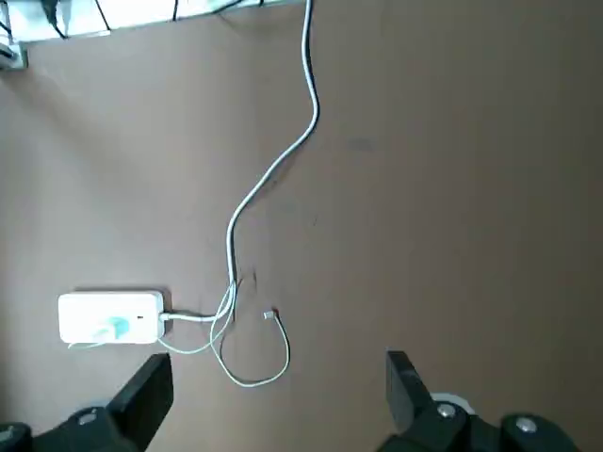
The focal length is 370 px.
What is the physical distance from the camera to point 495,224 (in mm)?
614

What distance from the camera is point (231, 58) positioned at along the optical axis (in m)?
0.633

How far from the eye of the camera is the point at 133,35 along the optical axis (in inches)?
25.31

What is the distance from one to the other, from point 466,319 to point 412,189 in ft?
0.797

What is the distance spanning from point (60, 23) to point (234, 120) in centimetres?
36.2

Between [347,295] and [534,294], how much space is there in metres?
0.317

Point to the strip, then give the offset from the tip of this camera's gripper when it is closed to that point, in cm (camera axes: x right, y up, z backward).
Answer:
[110, 317], offset (-32.9, -10.4, -48.2)

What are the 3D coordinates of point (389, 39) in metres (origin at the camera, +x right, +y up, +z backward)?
(0.147, 0.319, -0.613)

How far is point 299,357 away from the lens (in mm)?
648

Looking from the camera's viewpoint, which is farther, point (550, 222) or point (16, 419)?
point (16, 419)

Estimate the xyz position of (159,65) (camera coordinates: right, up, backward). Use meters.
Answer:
(-0.253, 0.288, -0.642)

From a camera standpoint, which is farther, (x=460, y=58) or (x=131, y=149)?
(x=131, y=149)

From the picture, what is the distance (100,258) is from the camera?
0.664 m

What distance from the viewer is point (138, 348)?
666 mm

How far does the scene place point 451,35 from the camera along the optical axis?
0.606m

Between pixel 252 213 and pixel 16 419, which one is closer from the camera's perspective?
pixel 252 213

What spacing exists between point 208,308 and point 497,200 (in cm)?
53.6

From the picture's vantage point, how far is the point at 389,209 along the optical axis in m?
0.626
